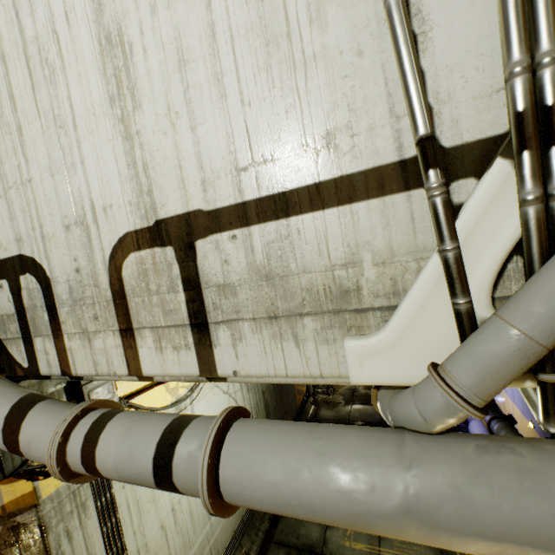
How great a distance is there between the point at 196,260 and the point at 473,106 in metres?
2.02

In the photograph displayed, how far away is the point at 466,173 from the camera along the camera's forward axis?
1532 millimetres

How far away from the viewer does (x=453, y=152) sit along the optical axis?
1.54 m

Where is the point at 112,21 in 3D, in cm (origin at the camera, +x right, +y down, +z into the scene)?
(-133, -207, 224)

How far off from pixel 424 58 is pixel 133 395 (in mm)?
6119

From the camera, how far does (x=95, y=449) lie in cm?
212

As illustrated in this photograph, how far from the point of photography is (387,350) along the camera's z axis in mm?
1709

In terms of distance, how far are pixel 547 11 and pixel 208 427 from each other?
2.86 meters

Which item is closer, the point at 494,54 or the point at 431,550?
the point at 494,54

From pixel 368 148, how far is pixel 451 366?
4.28ft

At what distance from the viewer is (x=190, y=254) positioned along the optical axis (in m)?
2.26

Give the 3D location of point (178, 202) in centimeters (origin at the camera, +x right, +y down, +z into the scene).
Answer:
(-80, -60, 224)

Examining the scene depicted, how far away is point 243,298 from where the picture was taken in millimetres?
2137

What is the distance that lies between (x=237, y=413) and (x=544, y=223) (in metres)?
2.12

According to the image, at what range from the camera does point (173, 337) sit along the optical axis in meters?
2.44

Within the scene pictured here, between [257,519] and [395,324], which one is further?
[257,519]

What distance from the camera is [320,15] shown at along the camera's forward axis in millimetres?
1690

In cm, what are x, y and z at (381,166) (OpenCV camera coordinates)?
(63, -67, 168)

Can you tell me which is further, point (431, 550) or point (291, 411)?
point (291, 411)

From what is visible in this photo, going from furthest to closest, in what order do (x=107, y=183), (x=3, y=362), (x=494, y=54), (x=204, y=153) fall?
(x=3, y=362)
(x=107, y=183)
(x=204, y=153)
(x=494, y=54)

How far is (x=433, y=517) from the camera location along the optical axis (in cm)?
126

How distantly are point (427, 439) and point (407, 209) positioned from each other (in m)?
1.27

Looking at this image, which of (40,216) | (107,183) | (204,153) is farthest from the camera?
(40,216)
